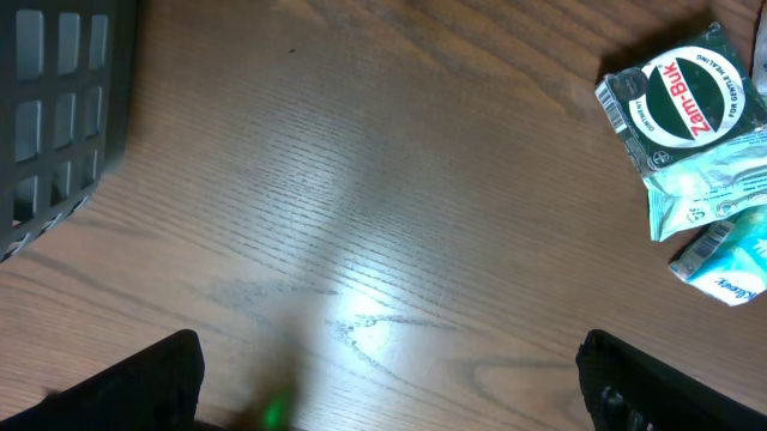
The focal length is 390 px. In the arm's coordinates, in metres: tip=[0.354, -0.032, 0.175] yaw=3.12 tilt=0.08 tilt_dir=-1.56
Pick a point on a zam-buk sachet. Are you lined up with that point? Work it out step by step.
Zam-buk sachet: at (683, 102)
Where the gripper would land: (385, 168)
Error right in the image ≈ 0.164 m
Error up in the image ≈ 0.050 m
Image right, in the arm's axes = (cos(yaw), sin(yaw)) = (cos(3.12), sin(3.12)) = (-1.000, 0.022)
Image up, in the arm's axes = (-sin(yaw), cos(yaw)) = (-0.022, -1.000)
Move = error right · image right + error up · image up = 0.164 · (-1.000, 0.022) + 0.050 · (-0.022, -1.000) = (-0.165, -0.046) m
Goal = tip + move = (0.354, -0.032) + (-0.165, -0.046) = (0.189, -0.078) m
Length of the move = √((-0.165)² + (-0.046)²) = 0.171 m
Lined up (within 0.02 m)? 0.171 ≥ 0.02, so no
